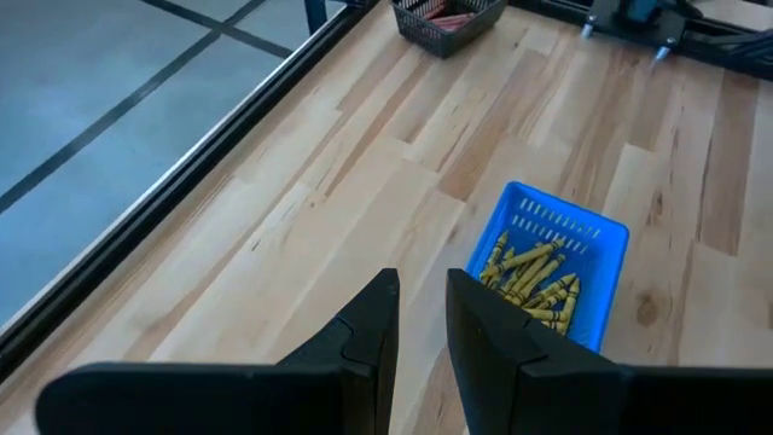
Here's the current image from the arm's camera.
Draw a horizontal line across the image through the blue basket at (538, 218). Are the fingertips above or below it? below
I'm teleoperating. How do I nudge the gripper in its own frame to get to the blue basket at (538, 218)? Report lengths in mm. 135 mm to the right, 73 mm down, 265 mm forward
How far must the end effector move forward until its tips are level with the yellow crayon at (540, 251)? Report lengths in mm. 252 mm
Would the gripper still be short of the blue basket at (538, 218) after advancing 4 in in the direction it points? yep
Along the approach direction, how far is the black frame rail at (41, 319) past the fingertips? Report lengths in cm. 20.1 cm
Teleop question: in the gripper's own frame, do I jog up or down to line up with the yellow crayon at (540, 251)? down
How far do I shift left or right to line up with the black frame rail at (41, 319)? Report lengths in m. 0.325 m to the left
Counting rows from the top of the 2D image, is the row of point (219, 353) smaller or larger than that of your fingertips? larger
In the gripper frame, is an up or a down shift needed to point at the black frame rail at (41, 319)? down
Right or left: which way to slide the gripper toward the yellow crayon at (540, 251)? right
